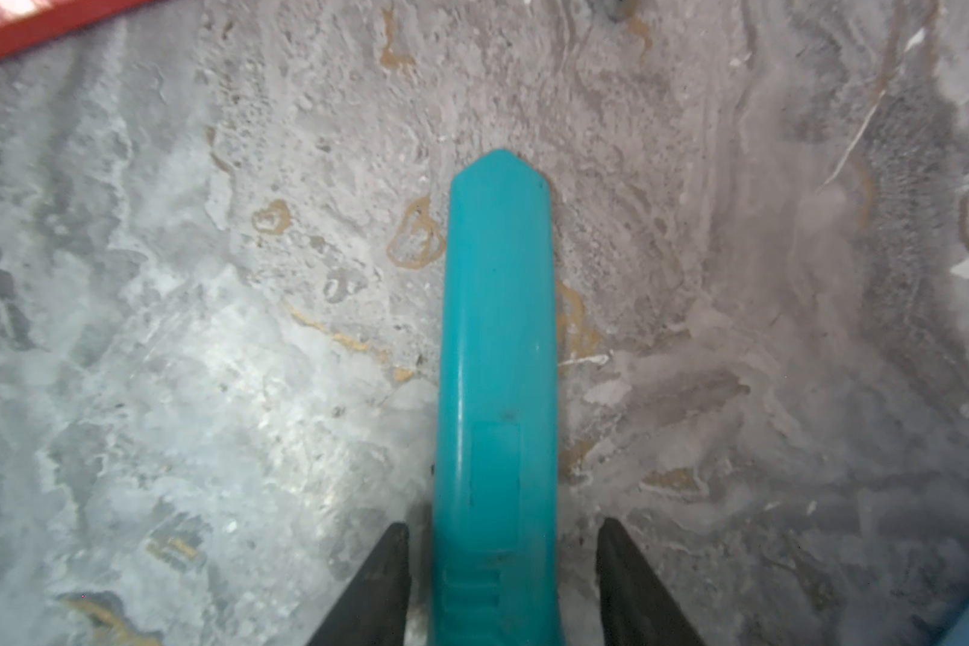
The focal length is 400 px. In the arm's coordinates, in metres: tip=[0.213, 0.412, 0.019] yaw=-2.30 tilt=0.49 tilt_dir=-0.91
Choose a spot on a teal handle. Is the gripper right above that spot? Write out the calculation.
Teal handle: pixel (495, 636)
Spot straight below the gripper: (492, 544)
Gap right in the image ≈ 0.000 m
Gap up in the image ≈ -0.011 m
Image right, in the arm's axes = (cos(yaw), sin(yaw)) = (cos(-2.30), sin(-2.30)) = (-0.666, -0.746)
Image up, in the arm's axes = (-sin(yaw), cos(yaw)) = (0.746, -0.666)
Move = gap right × image right + gap up × image up = 0.000 × (-0.666, -0.746) + (-0.011) × (0.746, -0.666) = (-0.008, 0.007) m
Goal = tip + move = (0.213, 0.412) + (-0.008, 0.007) = (0.205, 0.419) m
Length of the move = √((-0.008)² + 0.007²) = 0.011 m
Lined up (within 0.02 m)? 0.011 < 0.02, so yes
